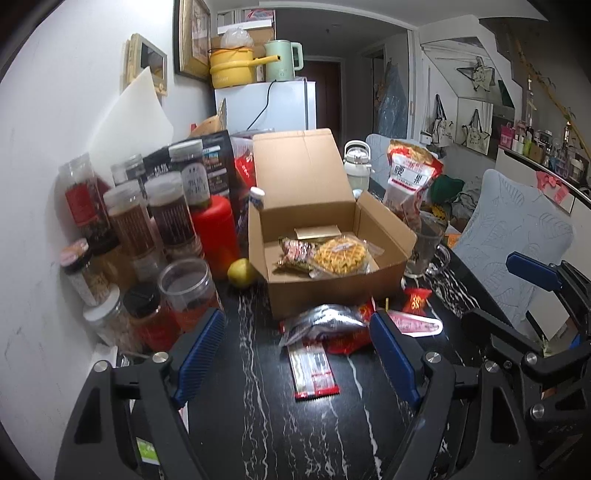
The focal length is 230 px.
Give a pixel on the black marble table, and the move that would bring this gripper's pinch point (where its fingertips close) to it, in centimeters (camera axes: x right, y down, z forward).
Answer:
(259, 425), offset (-4.5, 18.7, 9.1)

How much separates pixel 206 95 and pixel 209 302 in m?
1.182

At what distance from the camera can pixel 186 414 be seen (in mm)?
222

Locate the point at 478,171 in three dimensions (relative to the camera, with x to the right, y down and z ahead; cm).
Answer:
(183.7, -77.7, 160.9)

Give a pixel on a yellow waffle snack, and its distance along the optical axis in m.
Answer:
(340,255), 0.391 m

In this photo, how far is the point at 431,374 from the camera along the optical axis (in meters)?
0.062

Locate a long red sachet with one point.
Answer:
[314,371]

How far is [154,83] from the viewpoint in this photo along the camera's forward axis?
0.405 metres

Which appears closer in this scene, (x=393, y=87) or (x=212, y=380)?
(x=212, y=380)

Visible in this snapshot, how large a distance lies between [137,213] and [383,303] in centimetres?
42.4

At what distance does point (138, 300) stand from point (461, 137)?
2790 millimetres

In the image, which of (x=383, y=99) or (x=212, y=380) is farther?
(x=383, y=99)

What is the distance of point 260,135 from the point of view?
0.578 metres

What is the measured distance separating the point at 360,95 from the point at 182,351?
379.1 cm

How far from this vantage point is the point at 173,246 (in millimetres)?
313

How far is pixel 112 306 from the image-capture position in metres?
0.246

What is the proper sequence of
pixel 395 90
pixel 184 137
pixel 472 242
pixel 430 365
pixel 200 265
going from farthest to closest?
1. pixel 395 90
2. pixel 184 137
3. pixel 472 242
4. pixel 200 265
5. pixel 430 365

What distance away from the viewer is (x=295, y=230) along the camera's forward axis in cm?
51.3

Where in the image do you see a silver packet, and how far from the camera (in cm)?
(325,323), 29.6 cm

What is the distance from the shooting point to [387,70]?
1729 millimetres

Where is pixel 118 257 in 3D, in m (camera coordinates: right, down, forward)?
(-0.276, 0.013, 0.278)
